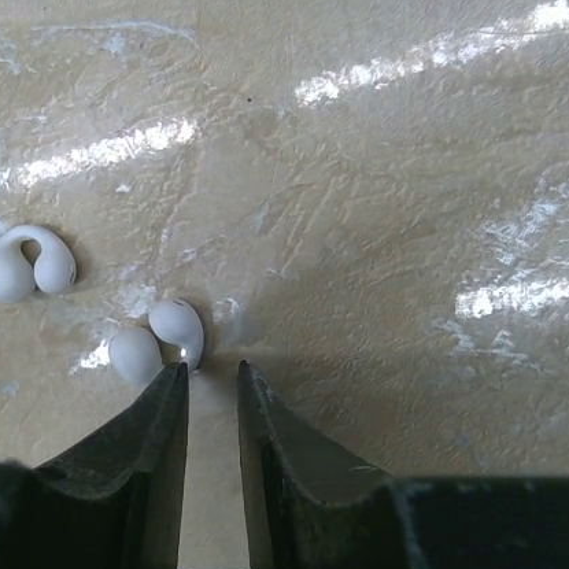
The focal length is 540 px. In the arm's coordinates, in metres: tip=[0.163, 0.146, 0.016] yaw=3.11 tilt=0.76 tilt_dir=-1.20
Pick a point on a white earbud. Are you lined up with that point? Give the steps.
White earbud: pixel (11, 279)
Where the gripper would land if lowered vertically: (220, 368)
Error right in the picture ≈ -0.060 m
Error up in the picture ≈ 0.025 m
Picture right, in the arm's axes = (cos(yaw), sin(yaw)) = (cos(3.11), sin(3.11)) = (-1.000, 0.032)
Picture up, in the arm's axes = (-sin(yaw), cos(yaw)) = (-0.032, -1.000)
Move = error right × picture right + error up × picture up = -0.060 × (-1.000, 0.032) + 0.025 × (-0.032, -1.000) = (0.059, -0.027) m
New position = tip + move = (0.163, 0.146) + (0.059, -0.027) = (0.222, 0.119) m
Distance to move = √(0.059² + (-0.027)²) = 0.065 m
Lined up (within 0.02 m)? 0.065 ≥ 0.02, so no
